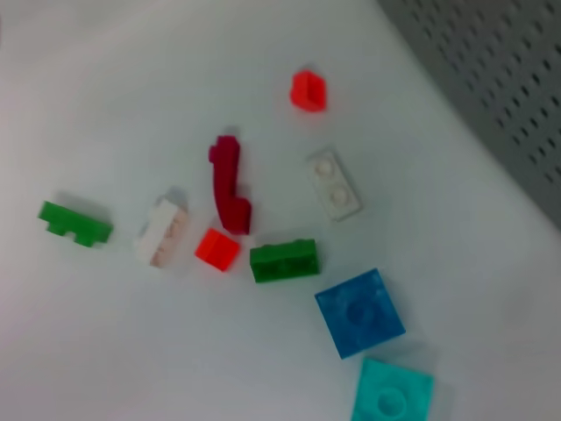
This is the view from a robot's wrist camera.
Depth comparison between the grey perforated storage bin and the blue block seen at 359,313: which is farther?
Answer:
the blue block
I need the width of the blue block seen at 359,313. Report lengths in centimeters.
Answer:
3.2 centimetres
